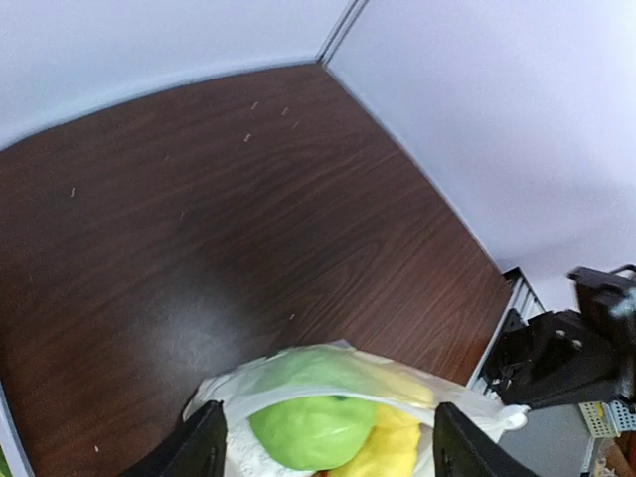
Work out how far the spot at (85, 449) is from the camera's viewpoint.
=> Looks like 23.6 centimetres.
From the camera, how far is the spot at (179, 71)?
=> About 49.9 centimetres from the camera.
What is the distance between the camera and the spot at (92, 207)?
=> The camera is 34.7 centimetres from the spot at (92, 207).
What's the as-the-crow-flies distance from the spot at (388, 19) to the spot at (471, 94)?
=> Straight line: 25.5 centimetres.
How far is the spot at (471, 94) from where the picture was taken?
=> That's 59.8 centimetres.
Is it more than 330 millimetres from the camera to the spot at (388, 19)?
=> Yes.
